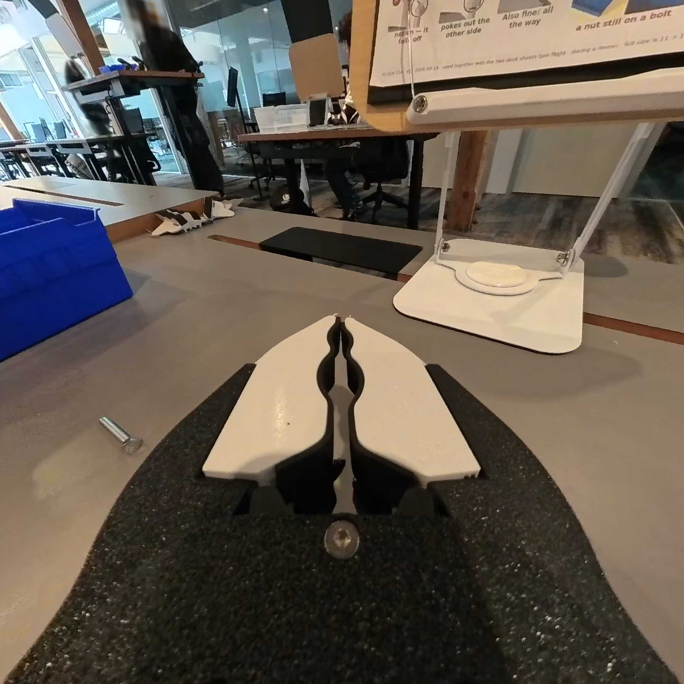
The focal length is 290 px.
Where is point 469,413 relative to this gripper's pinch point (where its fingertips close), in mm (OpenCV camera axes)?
(34, 29, -66)

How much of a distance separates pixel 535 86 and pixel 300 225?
40.3 centimetres

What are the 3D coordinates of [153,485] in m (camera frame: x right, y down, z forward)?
(-0.040, 0.030, 0.060)

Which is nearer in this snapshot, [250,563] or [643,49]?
[250,563]

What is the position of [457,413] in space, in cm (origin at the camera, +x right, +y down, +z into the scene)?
(3.1, 1.9, 7.7)

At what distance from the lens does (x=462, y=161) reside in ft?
6.64

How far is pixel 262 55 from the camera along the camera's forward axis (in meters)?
3.75

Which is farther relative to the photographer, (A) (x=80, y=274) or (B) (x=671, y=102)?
(A) (x=80, y=274)

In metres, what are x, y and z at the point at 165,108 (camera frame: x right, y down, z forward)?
(-1.751, -2.322, 2.853)

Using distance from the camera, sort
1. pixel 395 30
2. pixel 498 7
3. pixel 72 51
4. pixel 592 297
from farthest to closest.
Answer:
pixel 72 51, pixel 592 297, pixel 395 30, pixel 498 7

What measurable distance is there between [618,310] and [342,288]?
0.28 meters

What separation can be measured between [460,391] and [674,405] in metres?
0.22

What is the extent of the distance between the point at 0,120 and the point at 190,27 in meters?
3.21

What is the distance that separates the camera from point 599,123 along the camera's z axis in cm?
21.3

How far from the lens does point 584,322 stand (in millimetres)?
263

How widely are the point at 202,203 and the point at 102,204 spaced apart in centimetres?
25.1

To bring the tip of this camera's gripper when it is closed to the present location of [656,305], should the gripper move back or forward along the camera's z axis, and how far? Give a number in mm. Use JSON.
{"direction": "forward", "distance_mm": 133}

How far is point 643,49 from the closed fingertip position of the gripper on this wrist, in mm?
272

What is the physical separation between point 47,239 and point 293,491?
1.198 feet

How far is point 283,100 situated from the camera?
3722 millimetres

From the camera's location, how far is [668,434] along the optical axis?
0.18 meters

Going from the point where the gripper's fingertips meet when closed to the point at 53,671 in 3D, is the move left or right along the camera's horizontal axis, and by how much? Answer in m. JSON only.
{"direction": "left", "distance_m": 0.039}

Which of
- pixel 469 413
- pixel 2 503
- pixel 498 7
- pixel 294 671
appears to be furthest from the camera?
pixel 498 7

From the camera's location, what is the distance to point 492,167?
2.97 meters

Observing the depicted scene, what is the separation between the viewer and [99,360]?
0.27 metres

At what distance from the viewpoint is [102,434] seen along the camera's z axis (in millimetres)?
205

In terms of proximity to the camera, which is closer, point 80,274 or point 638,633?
point 638,633
